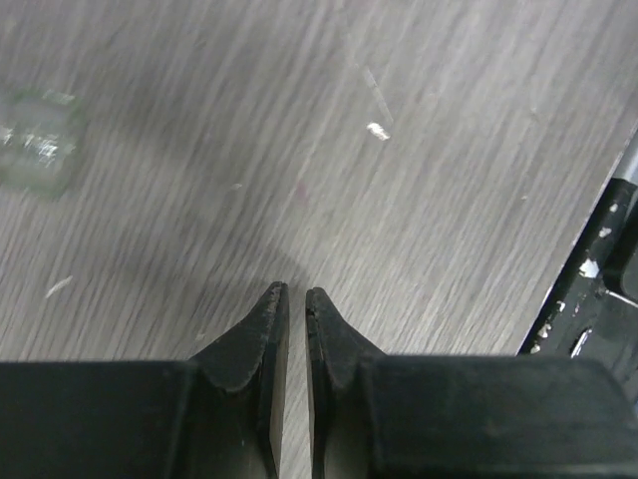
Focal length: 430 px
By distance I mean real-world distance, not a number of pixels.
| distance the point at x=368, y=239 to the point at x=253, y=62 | 7 cm |
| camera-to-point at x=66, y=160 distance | 14 cm |
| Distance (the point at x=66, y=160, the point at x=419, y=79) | 12 cm |
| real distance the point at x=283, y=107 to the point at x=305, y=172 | 2 cm |
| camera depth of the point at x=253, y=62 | 14 cm |
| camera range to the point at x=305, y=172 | 15 cm |
